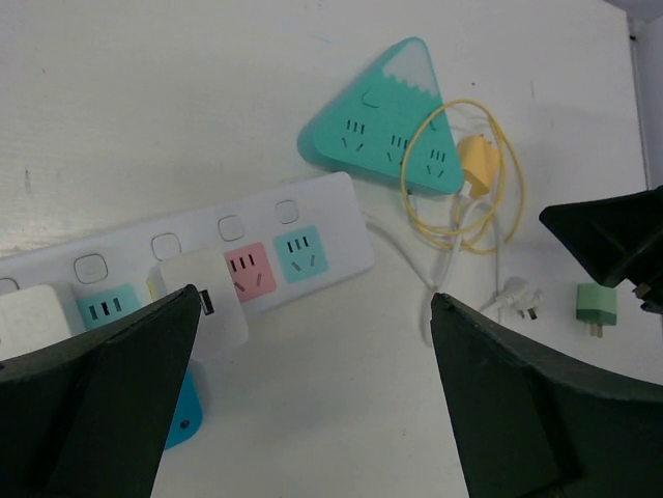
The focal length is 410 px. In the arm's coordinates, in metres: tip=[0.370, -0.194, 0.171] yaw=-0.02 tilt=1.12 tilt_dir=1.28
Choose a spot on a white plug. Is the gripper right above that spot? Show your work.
White plug: at (229, 337)
Going straight down, the gripper lands at: (242, 305)
Offset right in the image: about -0.006 m
Offset up in the image: about -0.018 m
Image right, in the arm's axes = (cos(yaw), sin(yaw)) = (cos(-0.02), sin(-0.02)) = (1.000, -0.020)
Image up, in the arm's axes = (-sin(yaw), cos(yaw)) = (0.020, 1.000)
Move = offset right * image right + offset up * image up = -0.006 * (1.000, -0.020) + (-0.018) * (0.020, 1.000) = (-0.006, -0.018) m
Goal = tip + move = (0.370, -0.194) + (-0.006, -0.018) = (0.364, -0.212) m
Distance to move = sqrt((-0.006)^2 + (-0.018)^2) = 0.019 m
Lined up (within 0.02 m)? 0.019 < 0.02, so yes
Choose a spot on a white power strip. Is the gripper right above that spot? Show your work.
White power strip: at (293, 239)
Going straight down, the gripper lands at: (242, 305)
Offset right in the image: about 0.045 m
Offset up in the image: about 0.048 m
Image right, in the arm's axes = (cos(yaw), sin(yaw)) = (cos(-0.02), sin(-0.02)) = (1.000, -0.020)
Image up, in the arm's axes = (-sin(yaw), cos(yaw)) = (0.020, 1.000)
Move = offset right * image right + offset up * image up = 0.045 * (1.000, -0.020) + 0.048 * (0.020, 1.000) = (0.046, 0.047) m
Goal = tip + move = (0.370, -0.194) + (0.046, 0.047) = (0.416, -0.147) m
Distance to move = sqrt(0.046^2 + 0.047^2) = 0.066 m
Lined up (within 0.02 m)? 0.066 >= 0.02, so no
